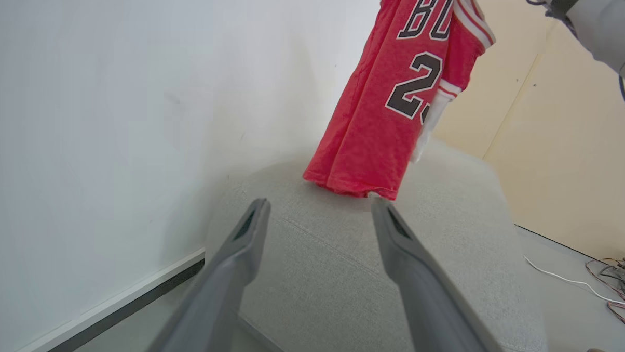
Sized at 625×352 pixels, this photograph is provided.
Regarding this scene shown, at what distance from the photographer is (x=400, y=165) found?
37.3cm

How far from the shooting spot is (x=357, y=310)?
1.073 ft

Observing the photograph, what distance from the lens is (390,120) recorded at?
37.1cm

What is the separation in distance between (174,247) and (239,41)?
1.461 feet

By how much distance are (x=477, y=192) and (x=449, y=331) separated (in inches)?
26.35

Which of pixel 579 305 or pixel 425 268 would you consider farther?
pixel 579 305

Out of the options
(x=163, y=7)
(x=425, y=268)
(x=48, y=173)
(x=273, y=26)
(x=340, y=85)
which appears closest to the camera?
(x=425, y=268)

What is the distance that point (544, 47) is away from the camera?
3.807 ft

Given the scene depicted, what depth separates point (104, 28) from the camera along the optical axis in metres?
0.305

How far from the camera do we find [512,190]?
136.8 centimetres

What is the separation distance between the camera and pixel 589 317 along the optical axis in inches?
33.54

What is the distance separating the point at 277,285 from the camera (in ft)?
1.251

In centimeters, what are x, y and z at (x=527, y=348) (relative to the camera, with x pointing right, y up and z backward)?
(26.2, -20.9, -28.5)

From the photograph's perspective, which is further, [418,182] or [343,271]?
[418,182]

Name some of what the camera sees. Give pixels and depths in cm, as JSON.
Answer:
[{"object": "light grey sofa", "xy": [344, 278], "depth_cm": 34.0}, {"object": "red jersey", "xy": [390, 102], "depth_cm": 36.9}]

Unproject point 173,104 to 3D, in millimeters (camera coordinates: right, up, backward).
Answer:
(-230, 119, -421)

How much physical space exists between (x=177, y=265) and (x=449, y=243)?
563 mm

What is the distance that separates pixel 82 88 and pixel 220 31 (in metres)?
0.232
